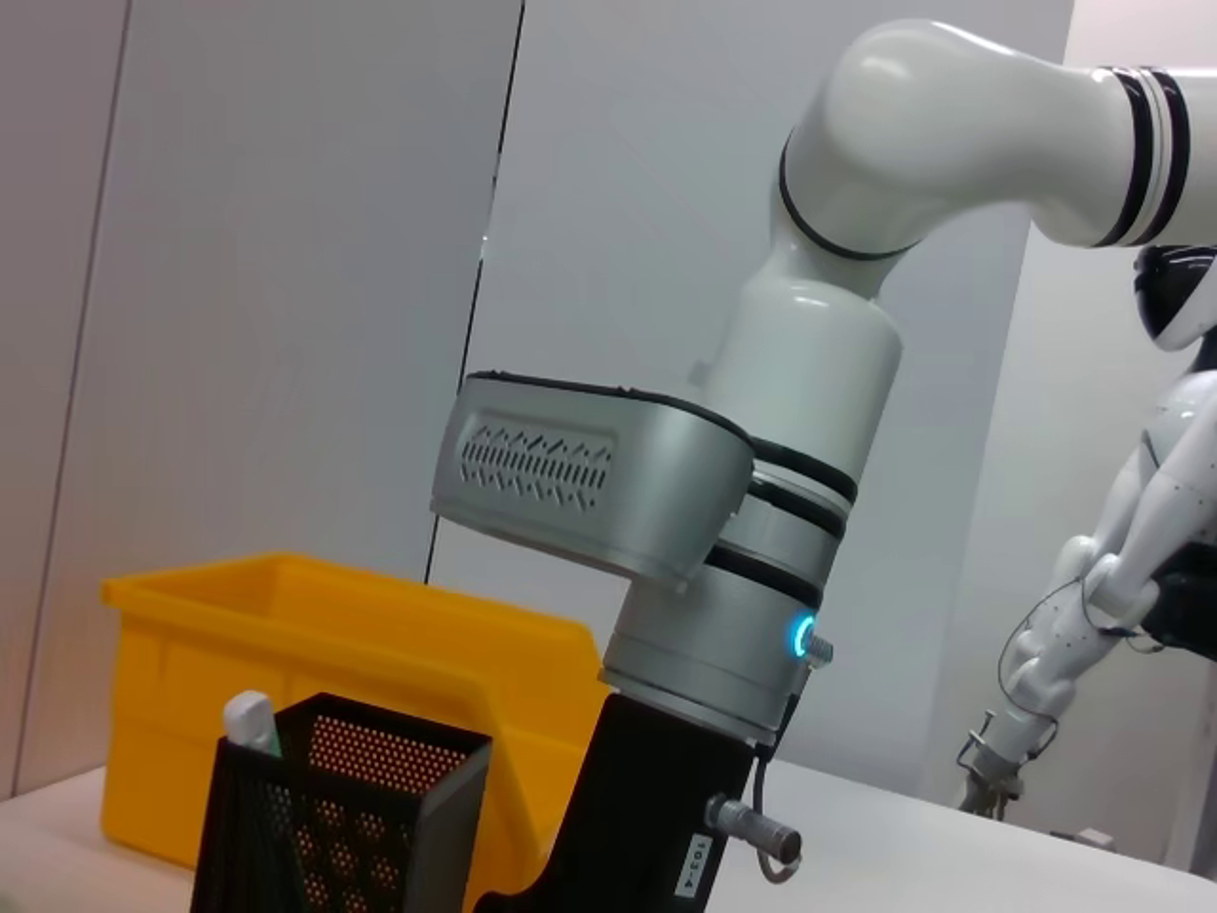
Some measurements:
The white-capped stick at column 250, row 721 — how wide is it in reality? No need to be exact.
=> That'd be about 17 millimeters.
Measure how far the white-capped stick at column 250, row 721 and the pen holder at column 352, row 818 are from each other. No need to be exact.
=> Close to 46 millimeters.
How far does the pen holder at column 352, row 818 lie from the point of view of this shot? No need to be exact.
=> Estimated at 364 millimeters.
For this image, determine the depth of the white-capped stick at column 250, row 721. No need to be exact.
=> Maybe 375 millimeters.
